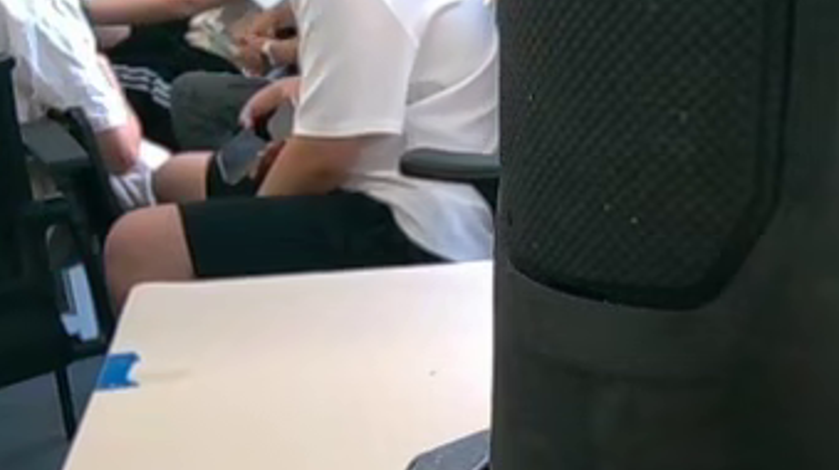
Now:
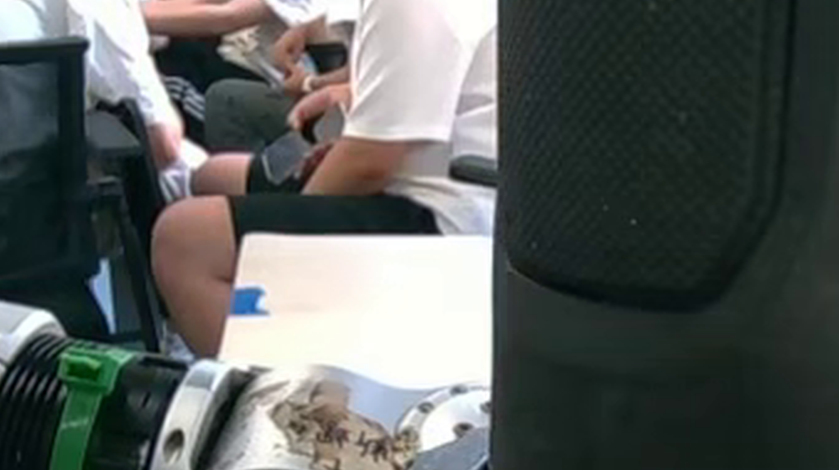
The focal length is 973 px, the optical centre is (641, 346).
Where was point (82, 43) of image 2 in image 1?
[9, 59]
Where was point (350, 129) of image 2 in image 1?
[299, 127]
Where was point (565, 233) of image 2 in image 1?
on the gripper
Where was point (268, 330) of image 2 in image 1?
[140, 405]
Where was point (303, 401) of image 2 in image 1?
moved
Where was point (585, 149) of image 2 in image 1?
on the gripper
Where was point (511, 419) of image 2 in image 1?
on the gripper
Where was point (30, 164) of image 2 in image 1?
out of view
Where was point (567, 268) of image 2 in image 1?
on the gripper
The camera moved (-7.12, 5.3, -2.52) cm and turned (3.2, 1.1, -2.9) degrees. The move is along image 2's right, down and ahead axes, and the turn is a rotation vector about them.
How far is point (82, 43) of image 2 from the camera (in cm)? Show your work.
Same point in image 1: (9, 59)
Lens distortion: too large to triangulate
Estimated depth: about 110.5 cm
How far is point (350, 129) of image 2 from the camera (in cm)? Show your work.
Same point in image 1: (299, 127)
Lens distortion: small
Without the rotation = (299, 127) rotated by (-3.2, -1.1, 2.9) degrees = (292, 165)
Parallax in x = 292 - 350 = -58 px
Pixels from centre = 292 - 641 = -349 px
Depth = (focal length * move right - pixels from centre * move ahead) / parallax = (973 * (-7.12) - (-349) * (-2.52)) / (-58) = (-6927.76 - 879.48) / (-58) = -7807.24 / (-58) = 134.6 cm
